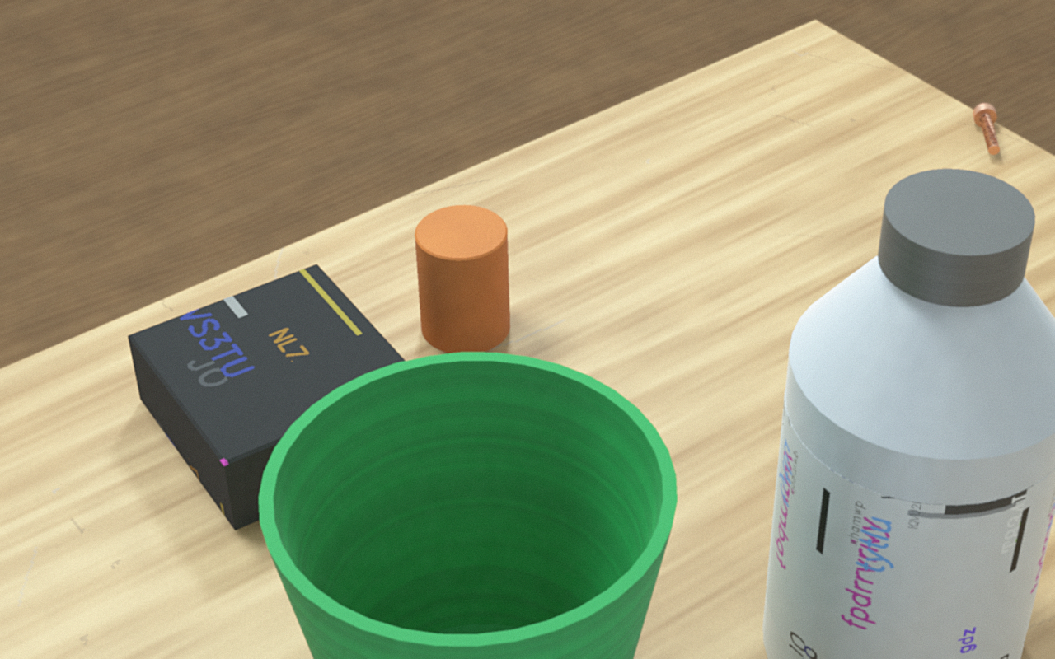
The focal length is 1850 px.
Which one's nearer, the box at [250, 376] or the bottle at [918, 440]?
The bottle.

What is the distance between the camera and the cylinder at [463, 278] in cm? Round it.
52 centimetres.

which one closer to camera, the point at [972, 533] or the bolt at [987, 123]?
The point at [972, 533].

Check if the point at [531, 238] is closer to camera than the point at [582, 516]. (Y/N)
N.

